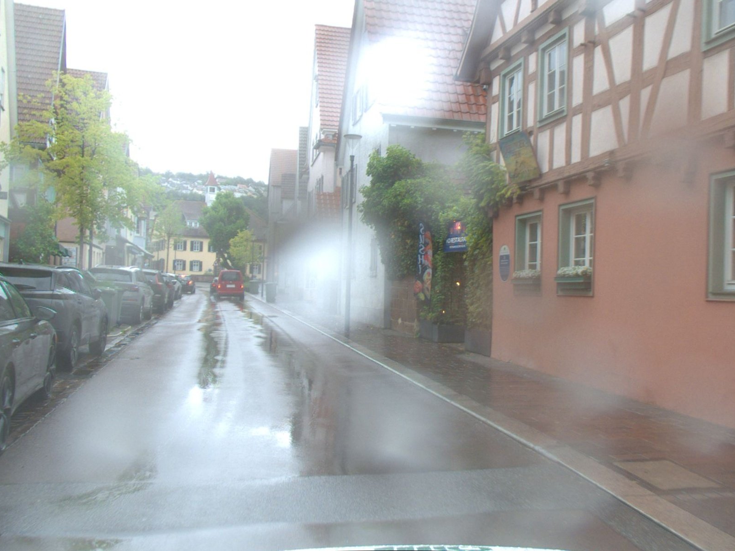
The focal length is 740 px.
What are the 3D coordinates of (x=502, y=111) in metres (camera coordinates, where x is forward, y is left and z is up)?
(13.22, -2.42, 2.81)

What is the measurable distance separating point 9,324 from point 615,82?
25.4 ft

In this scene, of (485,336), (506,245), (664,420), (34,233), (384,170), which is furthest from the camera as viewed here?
(34,233)

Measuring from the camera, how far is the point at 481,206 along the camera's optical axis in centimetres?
1401

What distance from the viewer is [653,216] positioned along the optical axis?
8976 millimetres

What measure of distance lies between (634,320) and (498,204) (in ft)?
15.7

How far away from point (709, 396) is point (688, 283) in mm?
1220

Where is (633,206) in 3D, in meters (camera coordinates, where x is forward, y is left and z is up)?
(9.41, -3.42, 0.85)

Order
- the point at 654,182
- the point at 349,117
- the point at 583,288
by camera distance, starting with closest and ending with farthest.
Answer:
the point at 654,182 → the point at 583,288 → the point at 349,117

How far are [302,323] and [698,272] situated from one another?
17.1m

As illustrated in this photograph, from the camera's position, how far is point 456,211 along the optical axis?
16.1 metres

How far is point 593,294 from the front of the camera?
1019cm

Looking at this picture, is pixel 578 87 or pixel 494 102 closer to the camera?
pixel 578 87

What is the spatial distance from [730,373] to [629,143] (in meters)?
3.06

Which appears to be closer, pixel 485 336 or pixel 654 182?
pixel 654 182

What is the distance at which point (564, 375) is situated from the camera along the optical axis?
36.1 feet

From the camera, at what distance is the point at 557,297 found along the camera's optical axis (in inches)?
447

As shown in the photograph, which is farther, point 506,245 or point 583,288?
point 506,245

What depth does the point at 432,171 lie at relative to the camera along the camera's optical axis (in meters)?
19.3

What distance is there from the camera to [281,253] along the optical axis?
69140 millimetres

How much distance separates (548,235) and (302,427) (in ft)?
19.5

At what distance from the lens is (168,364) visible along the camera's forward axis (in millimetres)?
12249

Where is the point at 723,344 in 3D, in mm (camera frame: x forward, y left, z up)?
(7724, -3768, -693)
